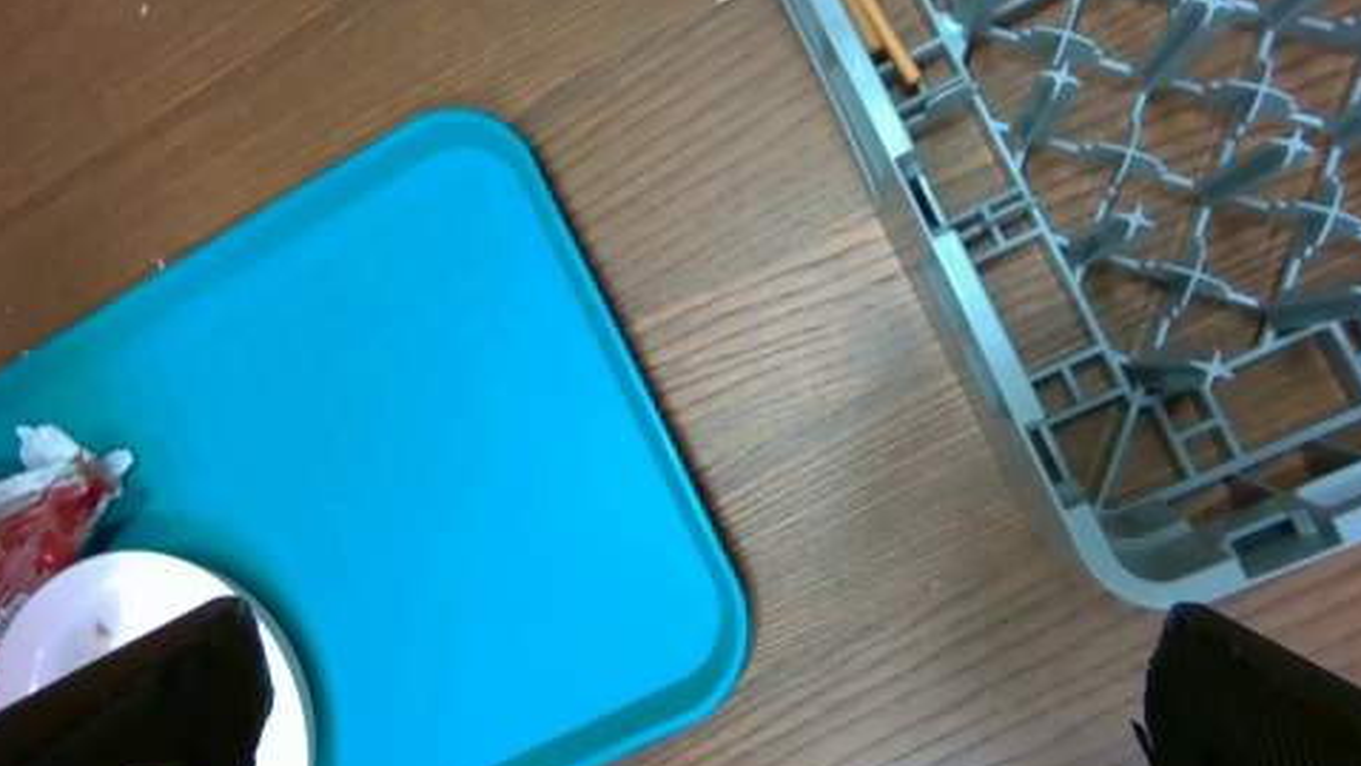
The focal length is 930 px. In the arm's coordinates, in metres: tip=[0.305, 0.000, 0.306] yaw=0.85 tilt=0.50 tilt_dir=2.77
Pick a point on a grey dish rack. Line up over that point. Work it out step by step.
Grey dish rack: pixel (1259, 260)
Going straight down, the gripper lands at: (842, 421)
Gap right in the picture ≈ 0.166 m
Gap up in the picture ≈ 0.067 m
Picture right, in the arm's axes = (cos(yaw), sin(yaw)) = (cos(0.85), sin(0.85)) = (0.660, 0.751)
Picture up, in the arm's axes = (-sin(yaw), cos(yaw)) = (-0.751, 0.660)
Move = gap right × picture right + gap up × picture up = 0.166 × (0.660, 0.751) + 0.067 × (-0.751, 0.660) = (0.059, 0.169) m
Goal = tip + move = (0.305, 0.000) + (0.059, 0.169) = (0.364, 0.169) m
Length of the move = √(0.059² + 0.169²) = 0.179 m
Lined up before the move (within 0.02 m)? 0.179 ≥ 0.02, so no
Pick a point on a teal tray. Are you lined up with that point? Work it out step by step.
Teal tray: pixel (365, 388)
Going straight down, the gripper lands at: (842, 421)
Gap right in the picture ≈ -0.231 m
Gap up in the picture ≈ 0.011 m
Picture right, in the arm's axes = (cos(yaw), sin(yaw)) = (cos(0.85), sin(0.85)) = (0.660, 0.751)
Picture up, in the arm's axes = (-sin(yaw), cos(yaw)) = (-0.751, 0.660)
Move = gap right × picture right + gap up × picture up = -0.231 × (0.660, 0.751) + 0.011 × (-0.751, 0.660) = (-0.161, -0.166) m
Goal = tip + move = (0.305, 0.000) + (-0.161, -0.166) = (0.144, -0.166) m
Length of the move = √((-0.161)² + (-0.166)²) = 0.231 m
Lined up (within 0.02 m)? 0.231 ≥ 0.02, so no
